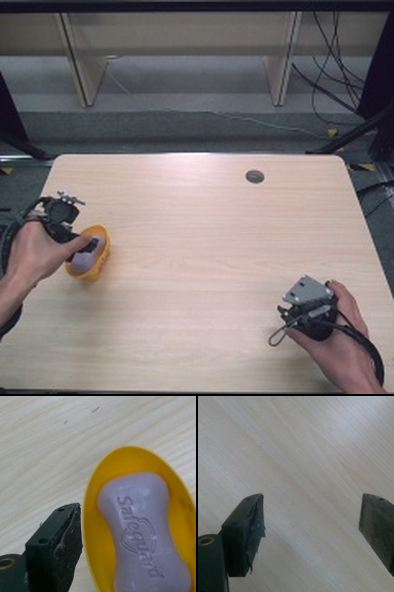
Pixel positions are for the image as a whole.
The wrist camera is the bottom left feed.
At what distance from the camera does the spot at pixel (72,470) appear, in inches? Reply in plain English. The depth of the spot at pixel (72,470) is 8.8 inches.
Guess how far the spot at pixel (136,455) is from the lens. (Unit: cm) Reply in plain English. The range from the camera to the spot at pixel (136,455) is 15.5 centimetres.
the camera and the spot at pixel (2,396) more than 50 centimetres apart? no
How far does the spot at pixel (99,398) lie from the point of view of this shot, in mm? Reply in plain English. The camera is separated from the spot at pixel (99,398) by 238 millimetres.
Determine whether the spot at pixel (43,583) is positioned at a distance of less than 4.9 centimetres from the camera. no
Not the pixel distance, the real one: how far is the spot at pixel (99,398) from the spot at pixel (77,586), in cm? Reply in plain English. The spot at pixel (77,586) lies at a distance from the spot at pixel (99,398) of about 18.6 centimetres.
